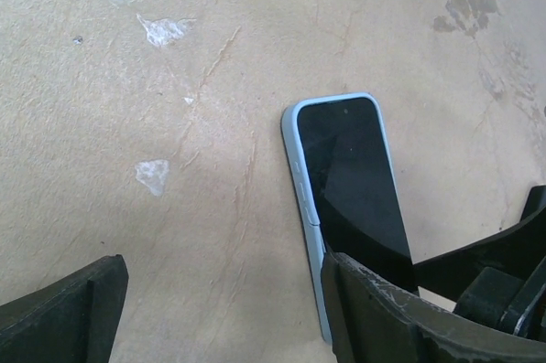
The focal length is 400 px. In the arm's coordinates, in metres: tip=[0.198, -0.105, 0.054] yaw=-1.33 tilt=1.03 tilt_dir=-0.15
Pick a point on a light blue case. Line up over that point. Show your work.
Light blue case: pixel (313, 242)
Spot straight below the gripper: (176, 255)
Offset right in the image ≈ 0.078 m
Offset up in the image ≈ 0.006 m
Image right, in the arm's axes = (cos(yaw), sin(yaw)) = (cos(-1.33), sin(-1.33)) = (0.238, -0.971)
Image up, in the arm's axes = (-sin(yaw), cos(yaw)) = (0.971, 0.238)
Move = offset right × image right + offset up × image up = 0.078 × (0.238, -0.971) + 0.006 × (0.971, 0.238) = (0.024, -0.074) m
Target = tip + move = (0.198, -0.105) + (0.024, -0.074) = (0.222, -0.179) m
Length of the move = √(0.024² + (-0.074)²) = 0.078 m
Lined up to begin with (within 0.02 m)? 0.078 ≥ 0.02, so no
